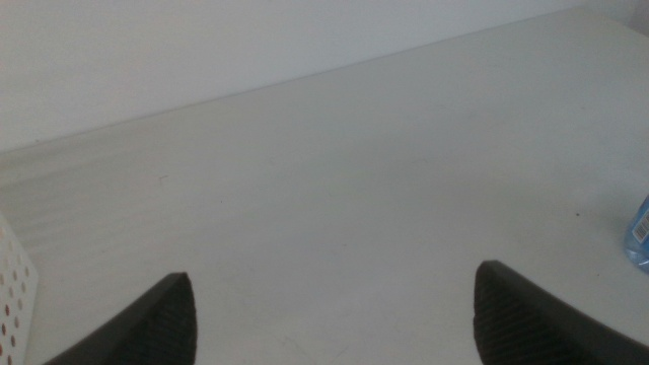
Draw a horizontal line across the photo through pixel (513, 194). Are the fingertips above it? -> No.
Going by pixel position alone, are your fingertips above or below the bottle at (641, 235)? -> Below.
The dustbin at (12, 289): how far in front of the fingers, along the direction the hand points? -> 19.0 cm.
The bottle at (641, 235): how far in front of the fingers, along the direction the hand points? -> 24.5 cm.
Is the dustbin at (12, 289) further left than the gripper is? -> Yes.
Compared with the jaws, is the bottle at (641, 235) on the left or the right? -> Right.
